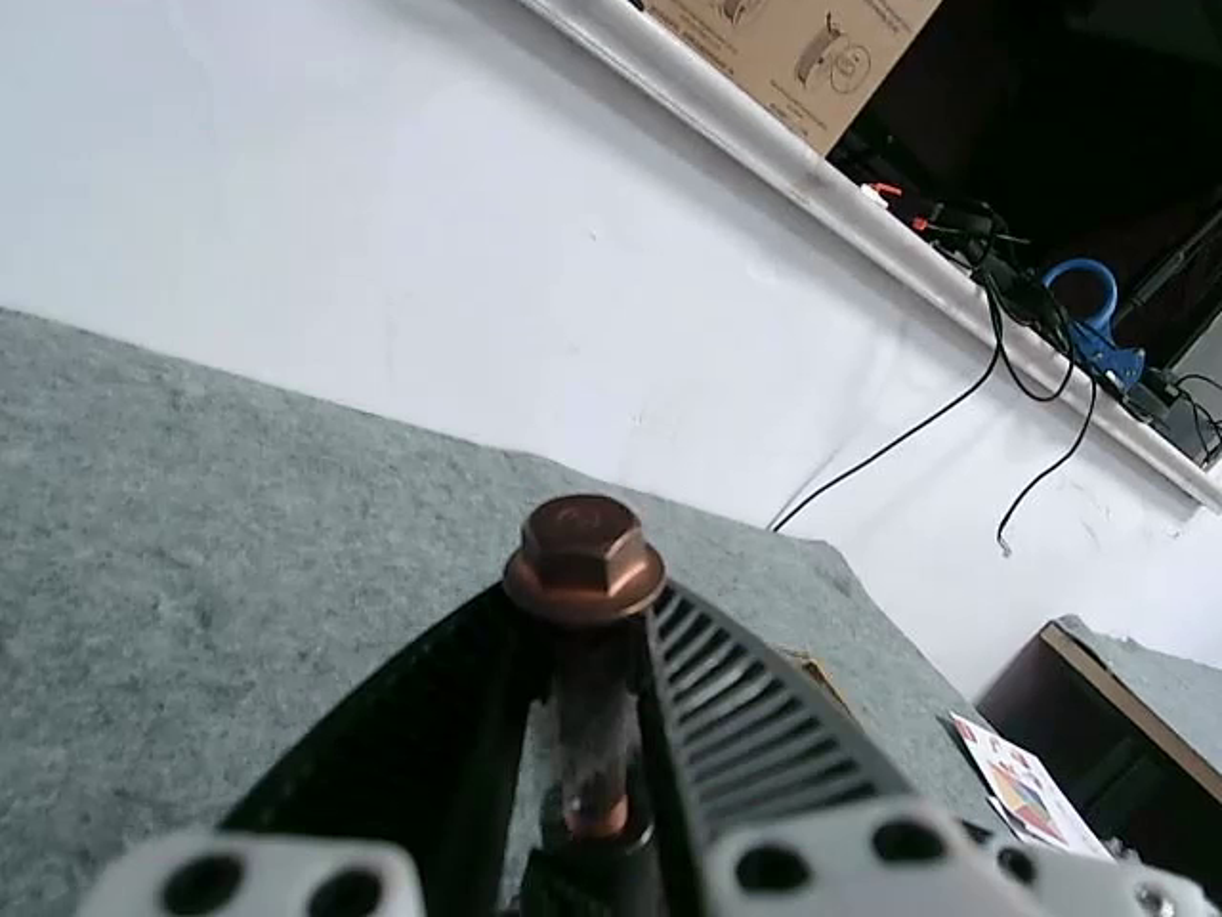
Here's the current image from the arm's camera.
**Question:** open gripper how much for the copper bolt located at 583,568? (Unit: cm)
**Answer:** 2.3 cm

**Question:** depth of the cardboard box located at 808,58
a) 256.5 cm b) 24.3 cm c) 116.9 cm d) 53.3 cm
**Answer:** d

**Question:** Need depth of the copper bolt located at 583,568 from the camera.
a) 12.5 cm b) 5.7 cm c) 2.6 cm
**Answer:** a

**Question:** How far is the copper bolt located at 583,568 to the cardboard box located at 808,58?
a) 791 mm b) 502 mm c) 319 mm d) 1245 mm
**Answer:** b

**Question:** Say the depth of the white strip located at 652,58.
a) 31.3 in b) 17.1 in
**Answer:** b

